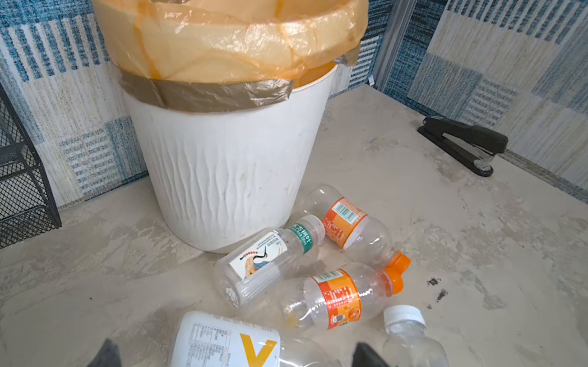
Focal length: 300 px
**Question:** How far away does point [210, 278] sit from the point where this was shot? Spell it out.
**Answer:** Thirty-nine centimetres.

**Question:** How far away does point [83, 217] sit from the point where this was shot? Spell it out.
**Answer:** Forty-two centimetres.

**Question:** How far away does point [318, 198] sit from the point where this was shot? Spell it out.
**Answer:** Forty-six centimetres.

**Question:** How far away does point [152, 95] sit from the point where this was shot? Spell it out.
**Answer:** Twenty-five centimetres.

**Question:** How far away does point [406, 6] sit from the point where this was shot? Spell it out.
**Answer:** Seventy-six centimetres.

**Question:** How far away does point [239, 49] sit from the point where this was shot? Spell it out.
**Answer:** Twenty-one centimetres.

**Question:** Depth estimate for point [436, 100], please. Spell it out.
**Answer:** Eighty centimetres.

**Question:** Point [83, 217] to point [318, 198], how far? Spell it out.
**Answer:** Thirty-six centimetres.

